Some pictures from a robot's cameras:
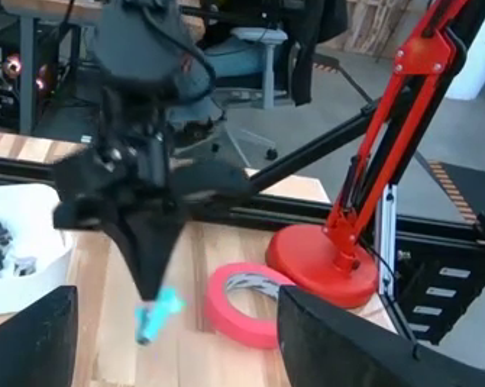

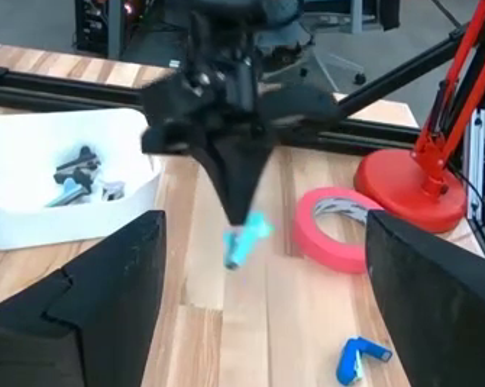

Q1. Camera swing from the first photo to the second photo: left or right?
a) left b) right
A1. a

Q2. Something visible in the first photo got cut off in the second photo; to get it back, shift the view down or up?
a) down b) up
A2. b

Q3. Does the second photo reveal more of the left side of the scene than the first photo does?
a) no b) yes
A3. b

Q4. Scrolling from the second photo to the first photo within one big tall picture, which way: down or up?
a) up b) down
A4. a

